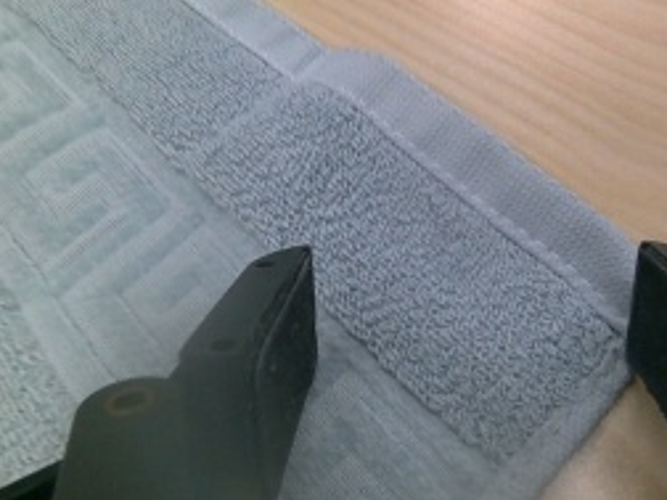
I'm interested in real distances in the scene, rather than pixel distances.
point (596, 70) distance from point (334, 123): 73 millimeters
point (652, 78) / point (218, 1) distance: 140 millimeters
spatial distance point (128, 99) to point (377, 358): 124 millimeters
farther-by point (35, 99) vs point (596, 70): 49 millimeters
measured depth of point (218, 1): 199 millimeters
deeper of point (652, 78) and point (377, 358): Point (652, 78)
